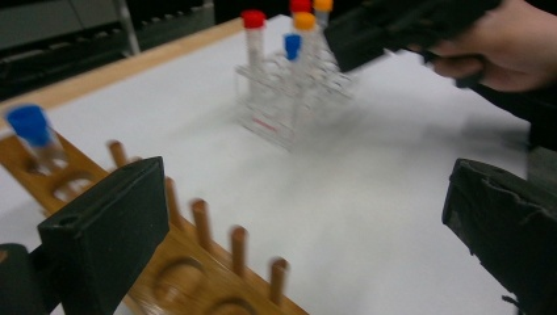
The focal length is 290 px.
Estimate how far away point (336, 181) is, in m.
0.290
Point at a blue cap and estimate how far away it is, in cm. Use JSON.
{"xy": [25, 118], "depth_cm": 14.5}
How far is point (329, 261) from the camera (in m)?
0.226
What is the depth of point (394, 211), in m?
0.265
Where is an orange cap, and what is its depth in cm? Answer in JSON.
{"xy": [304, 19], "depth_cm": 28.4}
